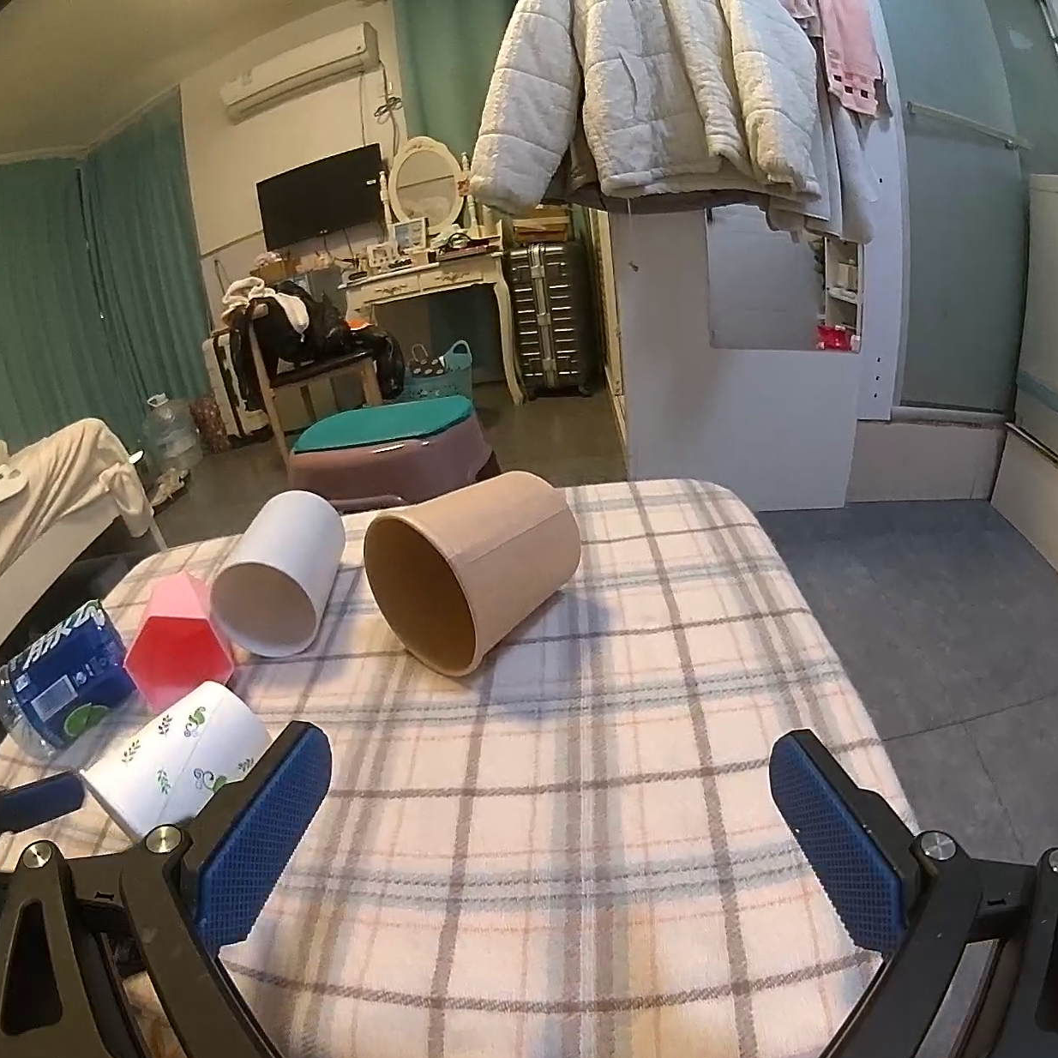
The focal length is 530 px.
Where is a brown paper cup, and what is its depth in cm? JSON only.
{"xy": [468, 575], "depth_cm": 22.3}
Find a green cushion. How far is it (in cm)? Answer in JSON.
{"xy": [386, 422], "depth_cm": 79.8}
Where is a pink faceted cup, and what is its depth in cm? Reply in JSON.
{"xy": [181, 652], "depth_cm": 24.3}
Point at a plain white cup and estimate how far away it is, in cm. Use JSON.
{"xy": [279, 575], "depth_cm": 26.4}
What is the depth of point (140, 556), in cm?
152.1
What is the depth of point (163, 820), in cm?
14.2
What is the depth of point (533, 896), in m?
0.167
